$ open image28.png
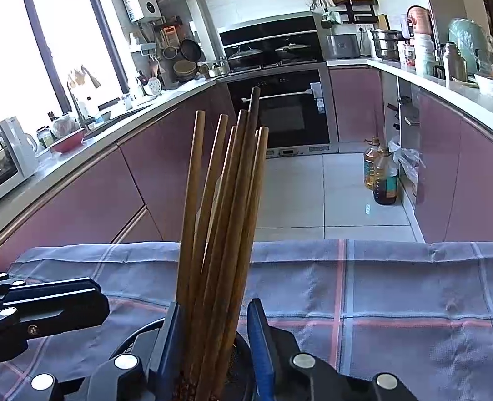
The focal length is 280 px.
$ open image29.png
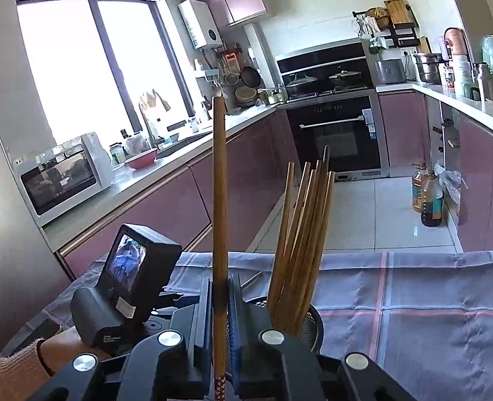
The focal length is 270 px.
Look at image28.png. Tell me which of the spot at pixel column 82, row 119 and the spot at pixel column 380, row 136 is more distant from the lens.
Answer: The spot at pixel column 380, row 136 is the more distant one.
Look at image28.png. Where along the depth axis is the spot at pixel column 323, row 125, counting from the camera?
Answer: 2.22 m from the camera.
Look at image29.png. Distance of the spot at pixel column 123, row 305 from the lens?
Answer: The spot at pixel column 123, row 305 sits about 0.21 m away.
